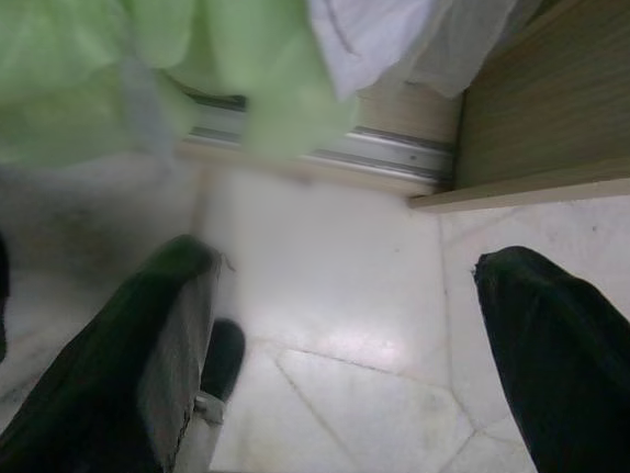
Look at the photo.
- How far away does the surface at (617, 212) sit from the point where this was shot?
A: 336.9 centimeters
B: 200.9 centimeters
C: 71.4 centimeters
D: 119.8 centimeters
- C: 71.4 centimeters
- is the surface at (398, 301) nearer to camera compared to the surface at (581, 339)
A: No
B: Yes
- A: No
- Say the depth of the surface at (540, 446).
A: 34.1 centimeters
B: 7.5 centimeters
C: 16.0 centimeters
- B: 7.5 centimeters
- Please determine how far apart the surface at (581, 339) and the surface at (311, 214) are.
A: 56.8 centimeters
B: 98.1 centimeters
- A: 56.8 centimeters
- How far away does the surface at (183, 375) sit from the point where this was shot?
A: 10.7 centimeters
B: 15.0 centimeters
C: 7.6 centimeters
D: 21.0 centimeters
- C: 7.6 centimeters
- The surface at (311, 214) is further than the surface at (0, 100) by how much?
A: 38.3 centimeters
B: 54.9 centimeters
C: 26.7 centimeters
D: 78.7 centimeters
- A: 38.3 centimeters
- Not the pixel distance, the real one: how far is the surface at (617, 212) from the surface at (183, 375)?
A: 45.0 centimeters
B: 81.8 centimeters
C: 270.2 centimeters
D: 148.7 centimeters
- B: 81.8 centimeters
